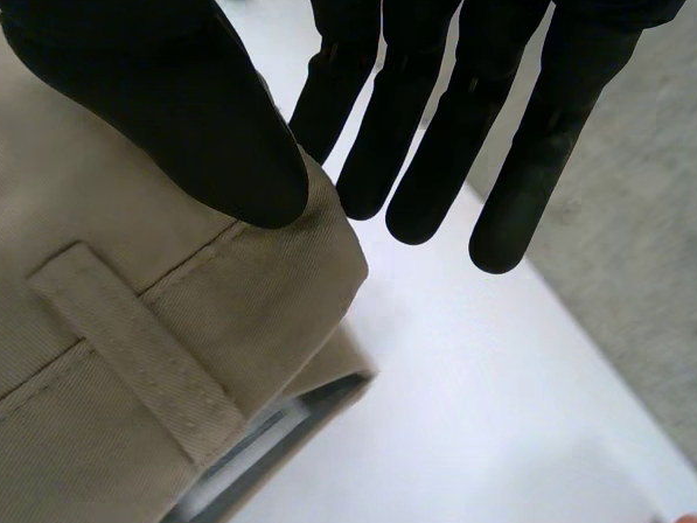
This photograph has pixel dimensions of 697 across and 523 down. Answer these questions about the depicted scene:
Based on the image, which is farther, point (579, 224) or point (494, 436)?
point (579, 224)

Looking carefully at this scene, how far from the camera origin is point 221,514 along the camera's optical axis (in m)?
0.170

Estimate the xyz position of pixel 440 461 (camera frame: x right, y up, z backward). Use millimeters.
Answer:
(55, -118, -272)

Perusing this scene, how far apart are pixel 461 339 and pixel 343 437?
0.543ft

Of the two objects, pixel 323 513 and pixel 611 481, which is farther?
pixel 611 481

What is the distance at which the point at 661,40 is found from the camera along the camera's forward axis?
19.23 inches

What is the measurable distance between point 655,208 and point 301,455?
19.87 inches

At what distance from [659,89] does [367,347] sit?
45.9 centimetres

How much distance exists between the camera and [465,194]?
23.61 inches

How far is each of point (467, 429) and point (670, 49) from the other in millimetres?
469

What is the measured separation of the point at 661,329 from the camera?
53.6 cm

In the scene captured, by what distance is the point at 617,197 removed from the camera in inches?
21.22

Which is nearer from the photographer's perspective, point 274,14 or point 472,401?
point 472,401

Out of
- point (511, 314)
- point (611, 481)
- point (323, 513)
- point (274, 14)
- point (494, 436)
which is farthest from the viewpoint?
point (274, 14)

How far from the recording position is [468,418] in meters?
0.314

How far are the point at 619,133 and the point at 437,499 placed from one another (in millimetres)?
473

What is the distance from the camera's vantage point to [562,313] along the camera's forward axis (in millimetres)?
570

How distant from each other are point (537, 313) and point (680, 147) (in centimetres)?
23.9

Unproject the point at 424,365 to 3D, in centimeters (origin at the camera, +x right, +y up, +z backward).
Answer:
(5.3, -7.2, -31.8)

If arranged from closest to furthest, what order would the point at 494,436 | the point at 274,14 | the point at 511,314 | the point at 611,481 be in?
the point at 494,436 → the point at 611,481 → the point at 511,314 → the point at 274,14

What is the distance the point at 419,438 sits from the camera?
0.273 meters

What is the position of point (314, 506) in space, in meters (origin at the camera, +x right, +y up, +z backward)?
(-0.015, -0.109, -0.205)

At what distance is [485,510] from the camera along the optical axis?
271 millimetres
